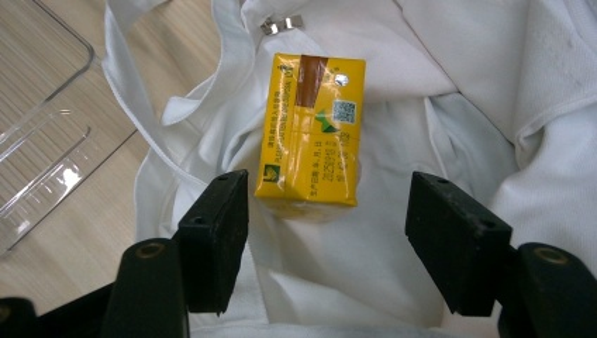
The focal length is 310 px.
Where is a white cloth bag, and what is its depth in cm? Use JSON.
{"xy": [479, 116], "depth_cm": 20.3}
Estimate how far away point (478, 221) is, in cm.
6.9
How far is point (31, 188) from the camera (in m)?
0.224
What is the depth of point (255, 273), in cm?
15.0
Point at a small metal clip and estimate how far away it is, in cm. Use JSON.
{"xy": [272, 27], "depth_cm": 23.8}
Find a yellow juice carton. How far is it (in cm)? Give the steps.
Position in the image: (307, 178)
Edge pixels: (263, 133), (359, 139)
Apparent size = √((359 - 263)² + (139 - 133)²) = 96 px
Physical size ≈ 3.8 cm
Depth = focal length × physical size / apparent size = 310 × 3.8 / 96 = 12.3 cm
